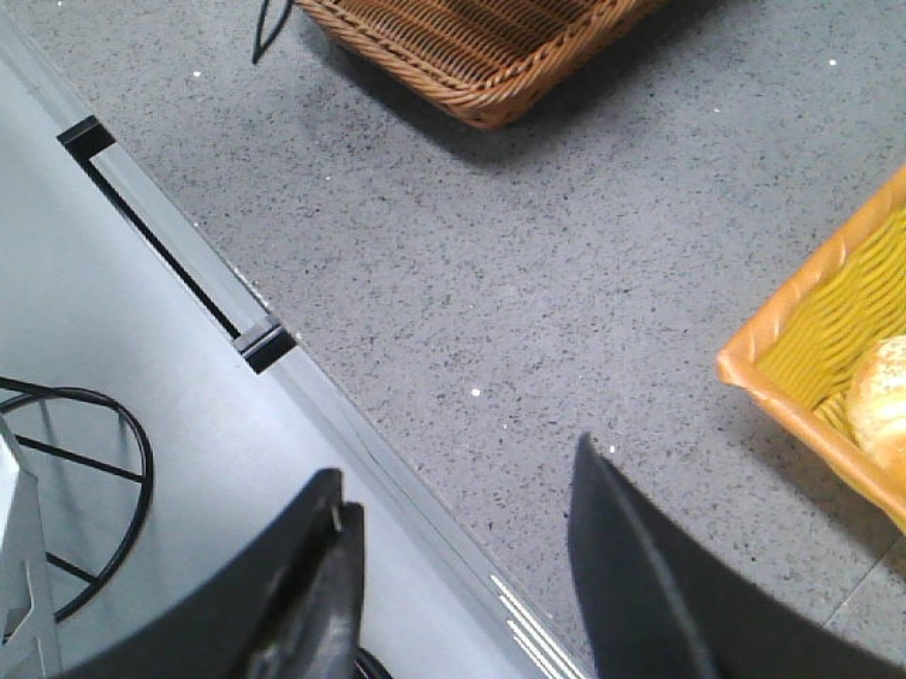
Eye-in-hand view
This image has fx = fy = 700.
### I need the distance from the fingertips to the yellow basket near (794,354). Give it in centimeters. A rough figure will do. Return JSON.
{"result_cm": 22}

